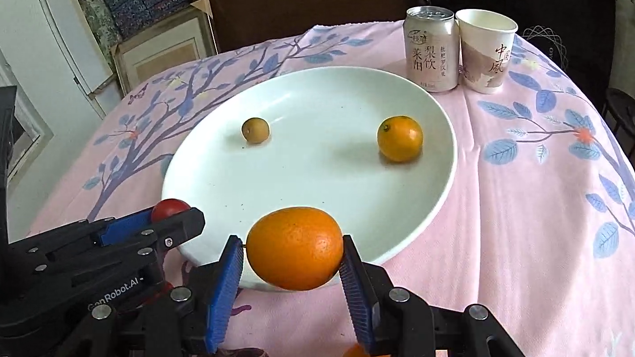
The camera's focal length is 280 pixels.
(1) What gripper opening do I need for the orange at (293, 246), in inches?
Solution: Close to 1.5 inches.
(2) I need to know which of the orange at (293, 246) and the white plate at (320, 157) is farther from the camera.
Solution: The white plate, by depth.
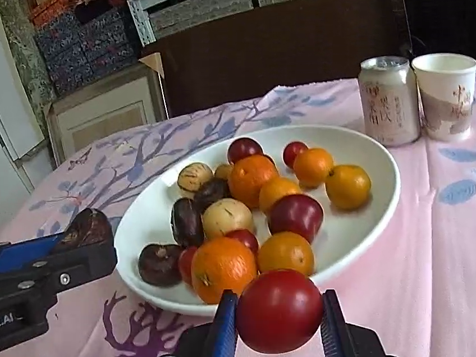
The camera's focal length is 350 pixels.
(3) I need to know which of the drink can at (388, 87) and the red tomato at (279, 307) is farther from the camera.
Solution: The drink can, by depth.
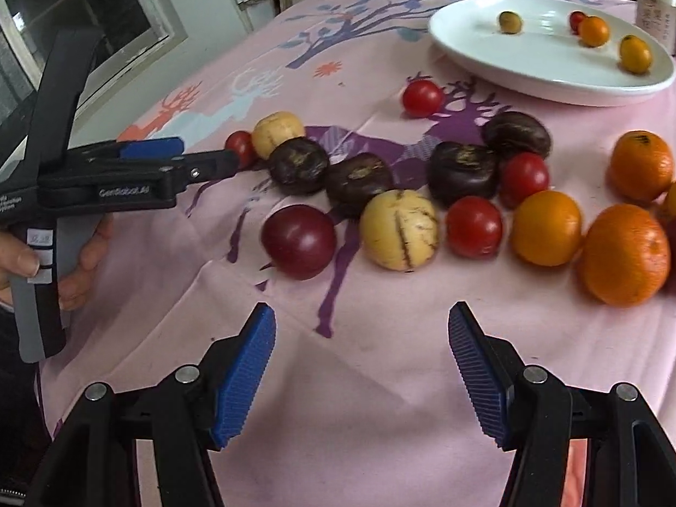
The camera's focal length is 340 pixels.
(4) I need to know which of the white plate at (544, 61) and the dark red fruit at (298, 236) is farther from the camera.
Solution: The white plate, by depth.
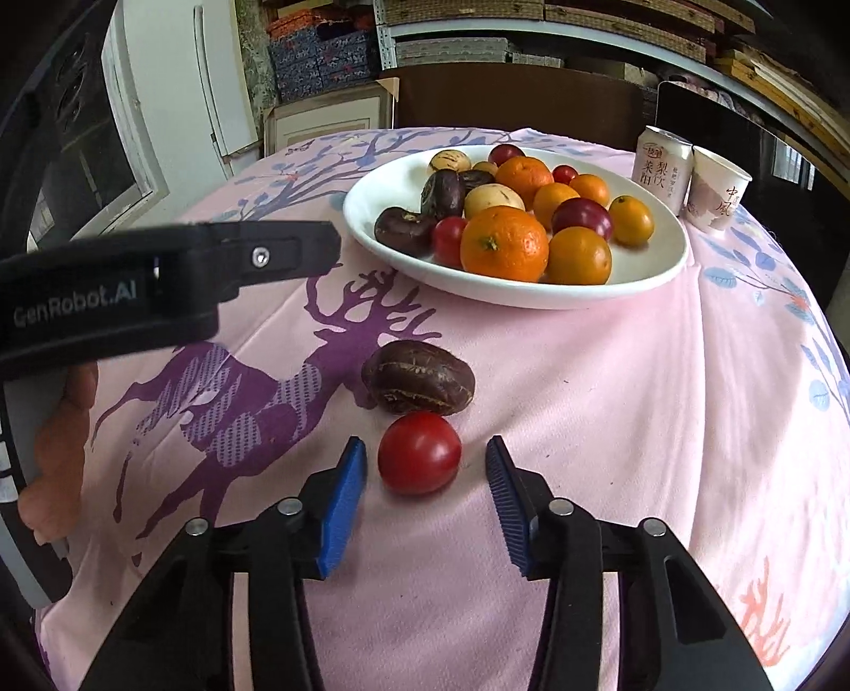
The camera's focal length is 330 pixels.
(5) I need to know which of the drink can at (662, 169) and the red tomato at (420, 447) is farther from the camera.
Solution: The drink can, by depth.
